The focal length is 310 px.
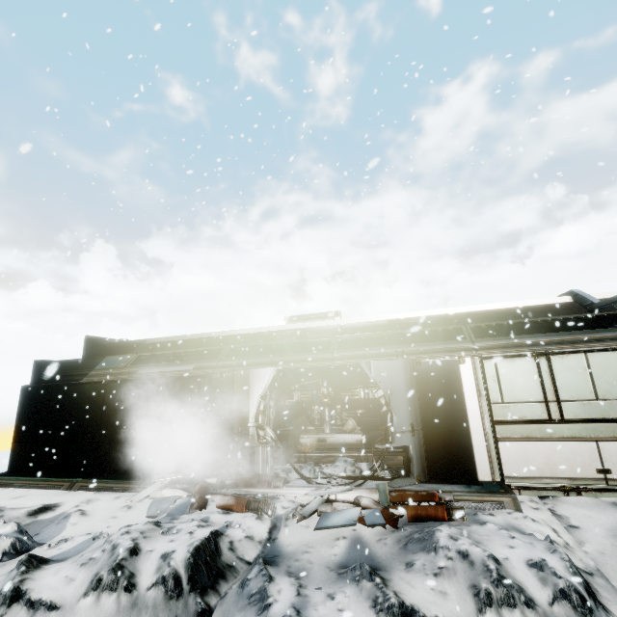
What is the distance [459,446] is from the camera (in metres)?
7.00

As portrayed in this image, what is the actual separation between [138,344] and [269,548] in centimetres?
1056

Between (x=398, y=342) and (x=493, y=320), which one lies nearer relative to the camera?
(x=493, y=320)

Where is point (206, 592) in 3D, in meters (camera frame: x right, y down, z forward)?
(-1.39, 3.87, 4.21)

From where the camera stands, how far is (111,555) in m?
4.42

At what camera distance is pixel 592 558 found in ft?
15.2

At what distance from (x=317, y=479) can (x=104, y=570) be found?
4462mm

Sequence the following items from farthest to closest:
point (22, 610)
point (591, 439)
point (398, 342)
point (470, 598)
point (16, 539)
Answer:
1. point (398, 342)
2. point (591, 439)
3. point (16, 539)
4. point (22, 610)
5. point (470, 598)

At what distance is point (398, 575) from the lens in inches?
159

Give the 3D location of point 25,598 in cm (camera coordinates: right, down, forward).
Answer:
(-364, 373, 397)

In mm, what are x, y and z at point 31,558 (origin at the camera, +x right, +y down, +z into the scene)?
(-4039, 3646, 4496)

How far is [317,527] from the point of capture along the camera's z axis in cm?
547

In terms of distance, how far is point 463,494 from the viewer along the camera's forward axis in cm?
614

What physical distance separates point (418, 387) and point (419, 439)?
1.17 m

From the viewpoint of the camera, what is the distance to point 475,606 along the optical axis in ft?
11.4

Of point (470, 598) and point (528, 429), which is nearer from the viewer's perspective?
point (470, 598)

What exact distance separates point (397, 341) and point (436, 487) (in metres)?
6.93

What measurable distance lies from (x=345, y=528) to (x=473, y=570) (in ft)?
8.10

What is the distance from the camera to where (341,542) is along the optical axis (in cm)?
520

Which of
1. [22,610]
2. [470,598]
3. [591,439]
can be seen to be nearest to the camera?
[470,598]

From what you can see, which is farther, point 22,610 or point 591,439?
point 591,439

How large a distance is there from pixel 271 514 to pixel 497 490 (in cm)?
458

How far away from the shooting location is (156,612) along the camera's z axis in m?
3.88
